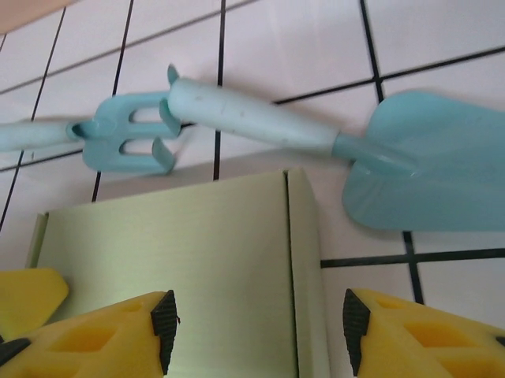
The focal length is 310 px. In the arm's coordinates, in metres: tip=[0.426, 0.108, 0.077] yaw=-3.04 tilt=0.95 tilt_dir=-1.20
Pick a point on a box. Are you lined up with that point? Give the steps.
Box: at (230, 243)
Where the gripper would land if lowered vertically: (280, 311)
Gap right in the picture ≈ -0.019 m
Gap up in the picture ≈ 0.027 m
Picture right, in the arm's axes = (cos(yaw), sin(yaw)) = (cos(-3.04), sin(-3.04)) = (-0.995, -0.101)
Picture up, in the arm's axes = (-sin(yaw), cos(yaw)) = (0.101, -0.995)
Move = gap right · picture right + gap up · picture up = -0.019 · (-0.995, -0.101) + 0.027 · (0.101, -0.995) = (0.022, -0.025) m
Goal = tip + move = (0.426, 0.108) + (0.022, -0.025) = (0.448, 0.083) m
Distance to move = √(0.022² + (-0.025)²) = 0.033 m
Lined up (within 0.02 m)? 0.033 ≥ 0.02, so no
